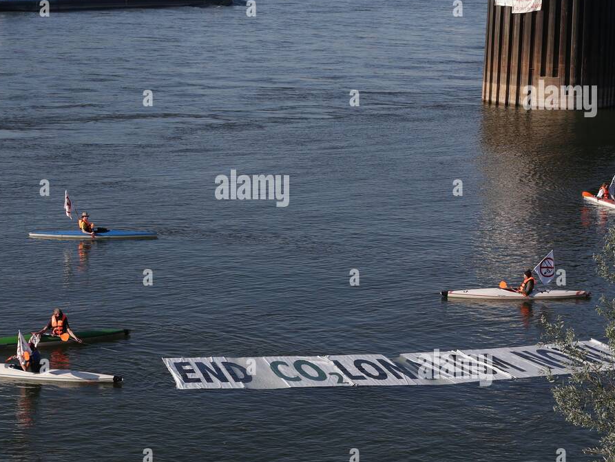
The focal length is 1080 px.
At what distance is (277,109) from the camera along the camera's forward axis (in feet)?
262

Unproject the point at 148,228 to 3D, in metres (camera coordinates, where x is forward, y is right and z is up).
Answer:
(49.10, -7.26, 0.11)

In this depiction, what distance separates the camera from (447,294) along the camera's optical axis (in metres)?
40.4

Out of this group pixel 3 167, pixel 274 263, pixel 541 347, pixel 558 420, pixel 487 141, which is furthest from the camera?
pixel 487 141

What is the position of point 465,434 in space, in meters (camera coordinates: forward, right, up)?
(29.56, 4.26, -5.48)

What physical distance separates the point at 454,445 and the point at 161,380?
9.02 m

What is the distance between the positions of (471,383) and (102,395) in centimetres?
1101

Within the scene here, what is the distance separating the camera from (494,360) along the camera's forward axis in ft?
114

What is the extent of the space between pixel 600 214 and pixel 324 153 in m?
18.6

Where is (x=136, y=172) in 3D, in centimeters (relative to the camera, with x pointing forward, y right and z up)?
(6015, -956, 330)

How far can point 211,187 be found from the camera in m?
56.9

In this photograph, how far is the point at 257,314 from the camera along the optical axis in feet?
125

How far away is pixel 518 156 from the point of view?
221 feet

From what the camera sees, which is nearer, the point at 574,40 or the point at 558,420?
the point at 558,420

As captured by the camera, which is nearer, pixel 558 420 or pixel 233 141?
pixel 558 420

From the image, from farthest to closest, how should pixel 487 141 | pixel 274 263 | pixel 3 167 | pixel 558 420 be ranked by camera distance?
pixel 487 141, pixel 3 167, pixel 274 263, pixel 558 420

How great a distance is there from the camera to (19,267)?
42640 millimetres

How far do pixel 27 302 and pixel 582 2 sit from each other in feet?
170

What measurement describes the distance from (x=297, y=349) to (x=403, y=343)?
3.66m

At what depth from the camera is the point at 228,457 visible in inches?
1096

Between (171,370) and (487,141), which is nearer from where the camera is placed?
(171,370)

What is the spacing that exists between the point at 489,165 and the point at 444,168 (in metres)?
3.17

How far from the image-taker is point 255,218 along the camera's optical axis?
51657mm
